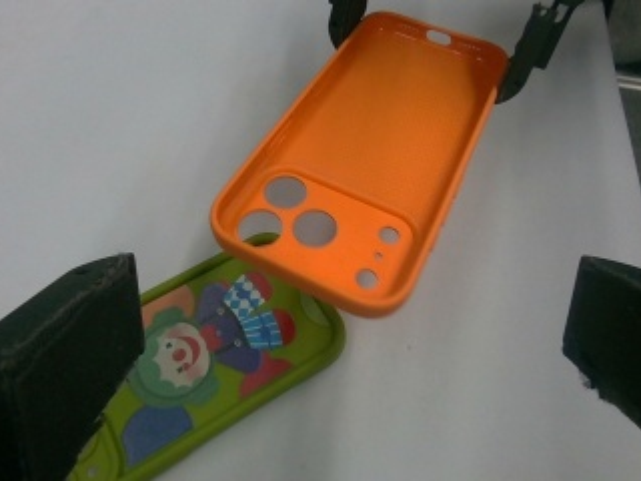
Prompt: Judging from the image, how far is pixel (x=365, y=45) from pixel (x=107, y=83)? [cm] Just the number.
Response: 19

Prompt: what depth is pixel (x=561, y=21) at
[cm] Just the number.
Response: 18

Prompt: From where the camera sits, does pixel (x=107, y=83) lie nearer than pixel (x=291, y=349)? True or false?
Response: false

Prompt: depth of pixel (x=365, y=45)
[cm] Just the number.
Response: 22

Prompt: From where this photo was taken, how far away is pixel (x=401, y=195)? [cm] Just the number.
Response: 17

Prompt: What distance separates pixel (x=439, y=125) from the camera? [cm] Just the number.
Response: 19

